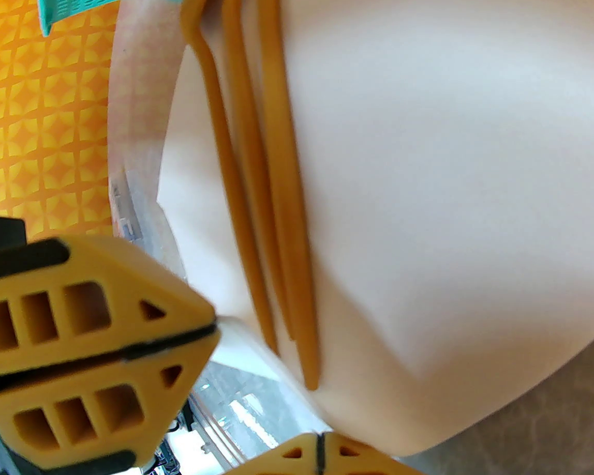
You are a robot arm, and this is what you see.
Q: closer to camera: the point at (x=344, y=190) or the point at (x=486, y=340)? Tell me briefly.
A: The point at (x=486, y=340), by the look of it.
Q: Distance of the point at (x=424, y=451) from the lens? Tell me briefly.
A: Close to 7.4 centimetres.
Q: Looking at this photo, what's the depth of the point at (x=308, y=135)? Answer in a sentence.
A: It's roughly 9.3 centimetres from the lens.
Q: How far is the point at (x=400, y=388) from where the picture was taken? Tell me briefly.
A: Around 7.9 centimetres.
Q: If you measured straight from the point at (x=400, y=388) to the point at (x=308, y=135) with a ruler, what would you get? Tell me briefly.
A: 7.1 centimetres
